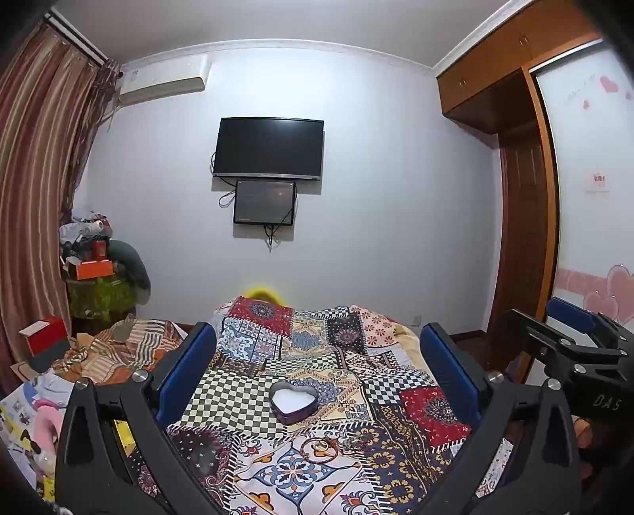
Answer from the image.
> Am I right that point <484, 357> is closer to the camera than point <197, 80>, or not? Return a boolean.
False
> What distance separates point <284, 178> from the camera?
1.53 m.
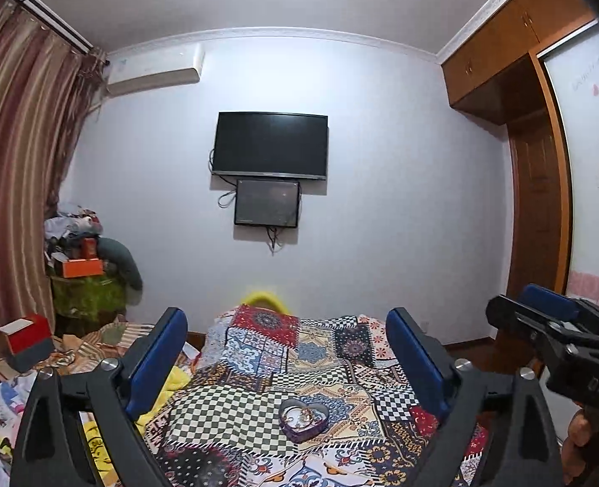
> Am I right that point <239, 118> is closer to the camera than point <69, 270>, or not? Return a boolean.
False
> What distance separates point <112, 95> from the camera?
1.47 m.
